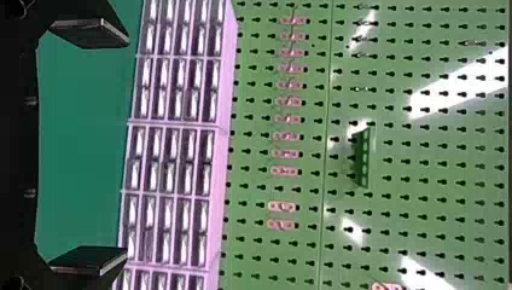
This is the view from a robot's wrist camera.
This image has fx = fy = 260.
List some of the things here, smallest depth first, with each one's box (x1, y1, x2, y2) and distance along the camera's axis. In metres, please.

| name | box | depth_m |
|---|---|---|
| purple storage rack | [114, 0, 237, 290] | 0.599 |
| green pegboard holder | [347, 127, 372, 188] | 0.716 |
| green pegboard | [221, 0, 508, 290] | 0.720 |
| pink pegboard hook | [267, 219, 297, 232] | 0.728 |
| pink pegboard hook | [268, 201, 296, 213] | 0.732 |
| pink pegboard hook | [270, 166, 301, 176] | 0.738 |
| pink pegboard hook | [272, 149, 301, 160] | 0.744 |
| pink pegboard hook | [273, 130, 301, 141] | 0.747 |
| pink pegboard hook | [274, 115, 302, 124] | 0.752 |
| pink pegboard hook | [275, 95, 302, 108] | 0.754 |
| pink pegboard hook | [275, 80, 304, 91] | 0.758 |
| pink pegboard hook | [279, 62, 306, 74] | 0.762 |
| pink pegboard hook | [280, 47, 307, 58] | 0.767 |
| pink pegboard hook | [280, 33, 307, 41] | 0.770 |
| pink pegboard hook | [280, 16, 308, 25] | 0.773 |

